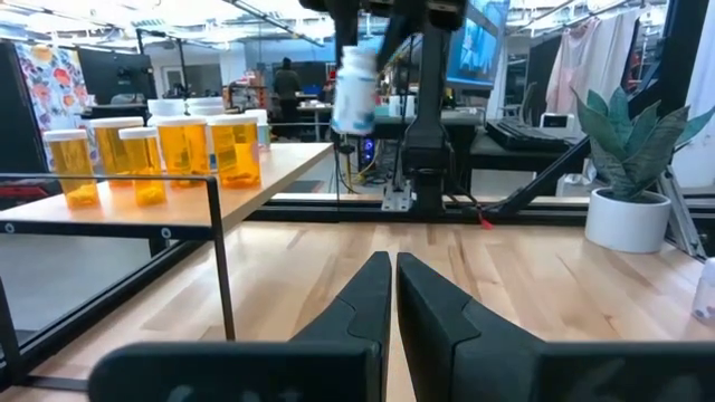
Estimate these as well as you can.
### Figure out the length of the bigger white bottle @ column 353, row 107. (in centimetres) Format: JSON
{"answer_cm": 8.3}

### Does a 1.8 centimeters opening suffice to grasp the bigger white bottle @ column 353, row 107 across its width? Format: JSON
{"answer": false}

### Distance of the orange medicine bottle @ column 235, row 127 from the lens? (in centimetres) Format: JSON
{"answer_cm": 35.1}

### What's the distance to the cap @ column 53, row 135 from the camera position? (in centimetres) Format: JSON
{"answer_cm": 28.6}

